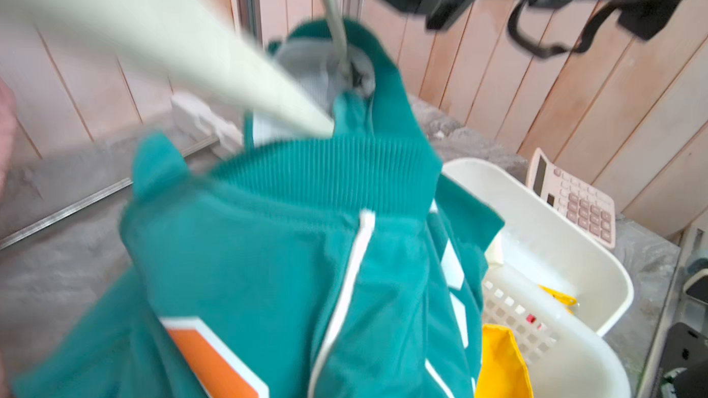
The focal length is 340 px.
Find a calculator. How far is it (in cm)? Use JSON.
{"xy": [587, 206], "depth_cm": 51.5}
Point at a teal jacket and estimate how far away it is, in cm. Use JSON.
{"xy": [292, 311], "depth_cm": 12.8}
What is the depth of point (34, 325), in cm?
31.9
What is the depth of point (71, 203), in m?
0.412
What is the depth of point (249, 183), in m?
0.129
